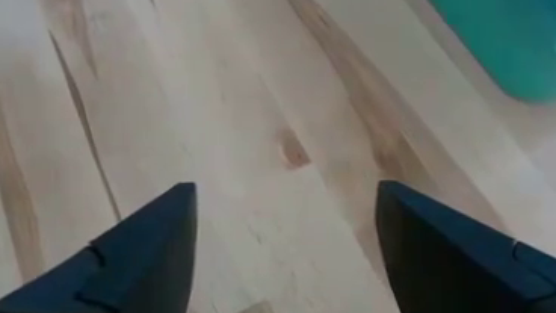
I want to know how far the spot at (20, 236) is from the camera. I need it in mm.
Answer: The camera is 205 millimeters from the spot at (20, 236).
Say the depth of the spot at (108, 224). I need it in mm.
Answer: It's 208 millimeters away.
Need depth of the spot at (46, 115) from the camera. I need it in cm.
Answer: Maybe 22.7 centimeters.
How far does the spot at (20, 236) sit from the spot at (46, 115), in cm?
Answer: About 5.8 centimeters apart.
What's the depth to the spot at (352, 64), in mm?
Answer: Somewhere near 243 millimeters.
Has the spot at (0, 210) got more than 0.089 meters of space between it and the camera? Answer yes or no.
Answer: yes
